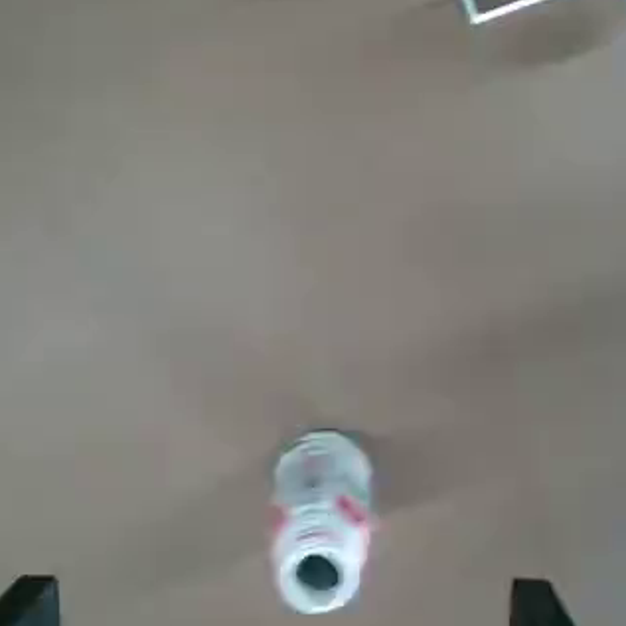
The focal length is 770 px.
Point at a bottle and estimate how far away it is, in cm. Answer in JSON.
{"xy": [322, 522], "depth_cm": 43.0}
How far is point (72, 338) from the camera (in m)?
0.577
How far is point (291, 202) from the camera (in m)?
0.564
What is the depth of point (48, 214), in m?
0.565
